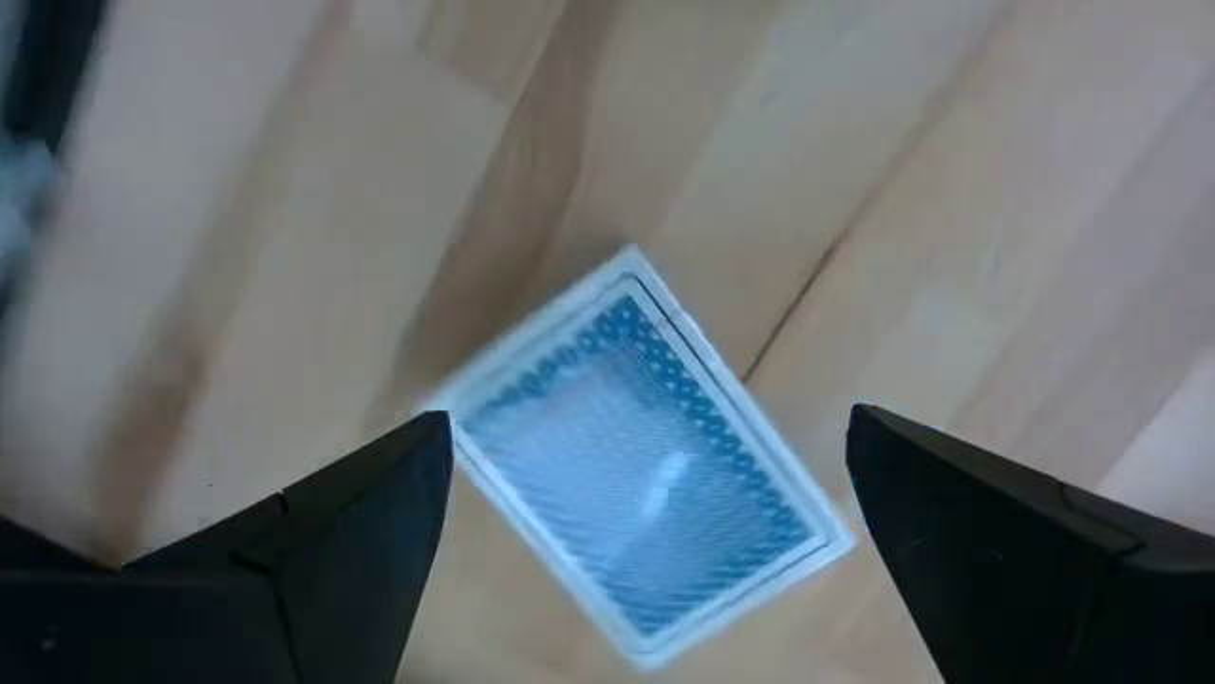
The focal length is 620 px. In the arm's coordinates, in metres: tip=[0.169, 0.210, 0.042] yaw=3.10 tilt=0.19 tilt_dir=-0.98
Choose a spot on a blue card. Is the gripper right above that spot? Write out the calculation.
Blue card: pixel (636, 456)
Where the gripper would land: (669, 386)
Gap right in the image ≈ -0.008 m
Gap up in the image ≈ -0.018 m
Image right, in the arm's axes = (cos(yaw), sin(yaw)) = (cos(3.10), sin(3.10)) = (-0.999, 0.042)
Image up, in the arm's axes = (-sin(yaw), cos(yaw)) = (-0.042, -0.999)
Move = gap right · image right + gap up · image up = -0.008 · (-0.999, 0.042) + (-0.018) · (-0.042, -0.999) = (0.009, 0.018) m
New position = tip + move = (0.169, 0.210) + (0.009, 0.018) = (0.178, 0.228) m
Distance to move = √(0.009² + 0.018²) = 0.02012 m
Lined up (within 0.02 m)? 0.02012 ≥ 0.02, so no
